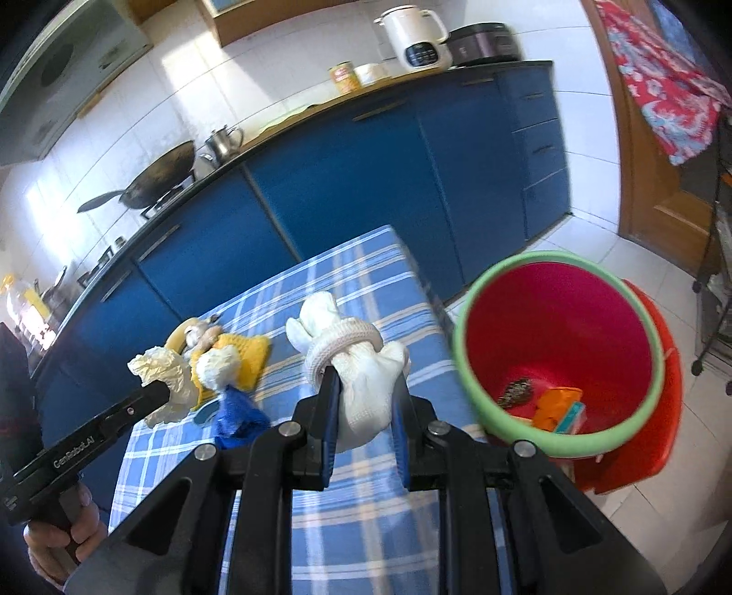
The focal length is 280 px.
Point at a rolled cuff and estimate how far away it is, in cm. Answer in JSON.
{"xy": [345, 336], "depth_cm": 11.8}
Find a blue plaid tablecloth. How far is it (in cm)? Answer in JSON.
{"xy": [366, 284], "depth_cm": 38.0}
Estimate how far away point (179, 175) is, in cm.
68.4
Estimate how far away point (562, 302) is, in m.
0.318
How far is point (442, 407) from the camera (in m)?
0.210
